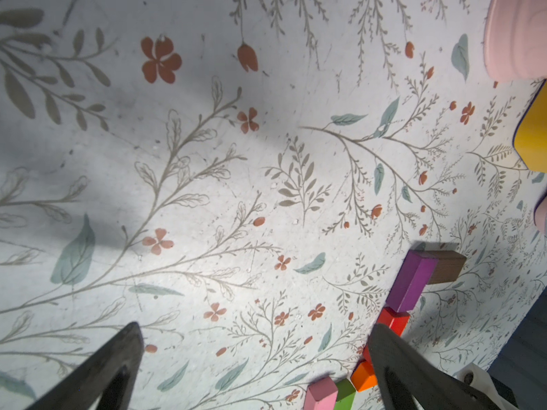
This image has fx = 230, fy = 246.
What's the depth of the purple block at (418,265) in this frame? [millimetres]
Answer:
approx. 215 millimetres
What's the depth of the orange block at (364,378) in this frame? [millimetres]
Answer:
approx. 249 millimetres
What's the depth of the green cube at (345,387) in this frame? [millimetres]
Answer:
approx. 249 millimetres
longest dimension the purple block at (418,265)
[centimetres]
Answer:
approx. 6.1 centimetres
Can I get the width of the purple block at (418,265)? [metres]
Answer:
approx. 0.029 metres
